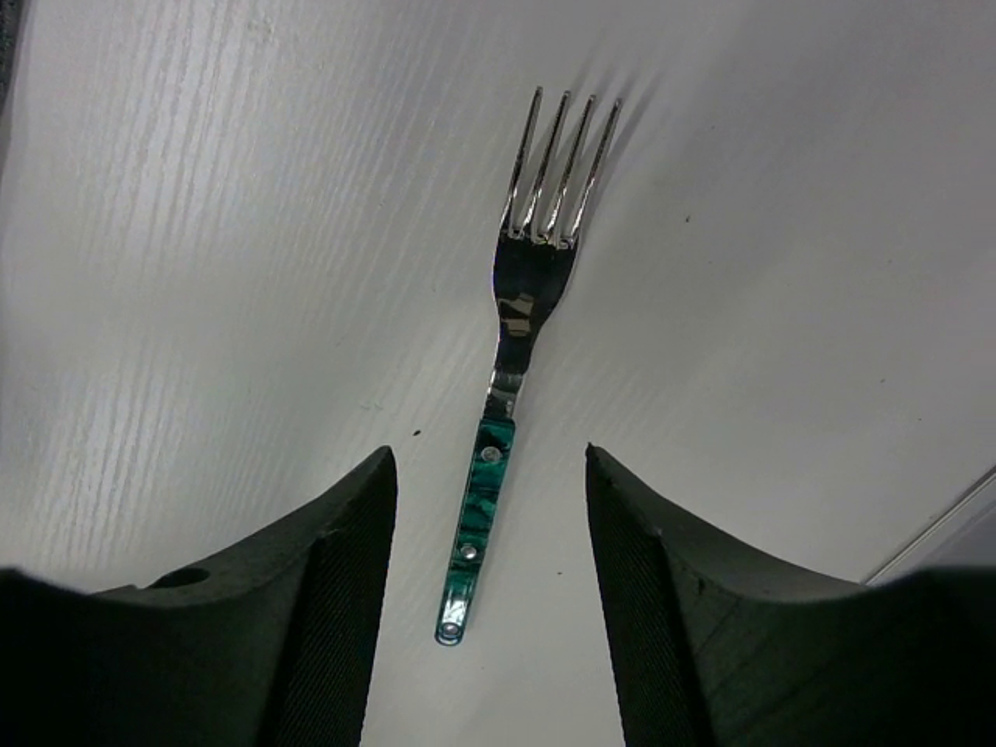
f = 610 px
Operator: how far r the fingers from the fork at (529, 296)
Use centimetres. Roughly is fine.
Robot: Roughly 6 cm
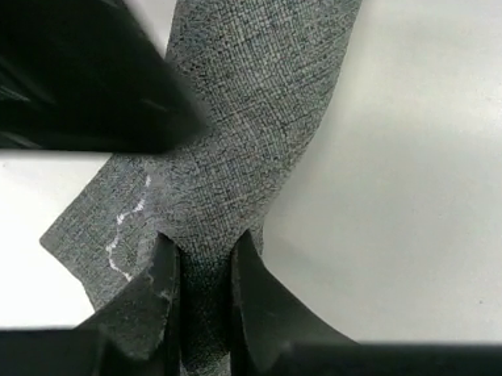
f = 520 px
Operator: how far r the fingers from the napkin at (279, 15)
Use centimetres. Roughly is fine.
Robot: Roughly 6 cm
